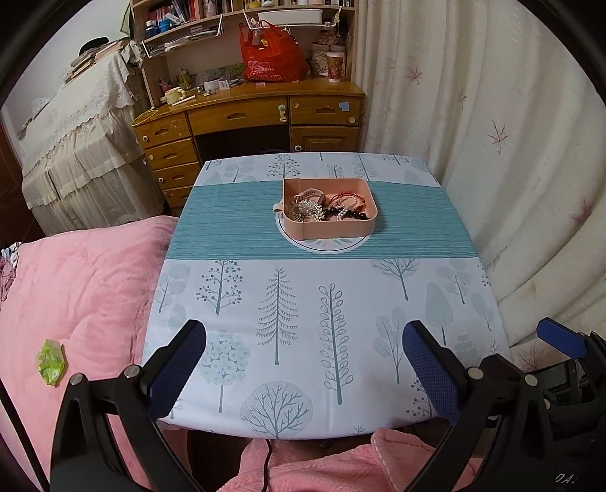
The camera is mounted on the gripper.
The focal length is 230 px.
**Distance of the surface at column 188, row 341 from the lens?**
9.1 cm.

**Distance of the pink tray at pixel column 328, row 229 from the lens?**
42.0 cm.

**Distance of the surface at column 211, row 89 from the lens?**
96.1 cm.

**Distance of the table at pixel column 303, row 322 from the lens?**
34.9 cm.

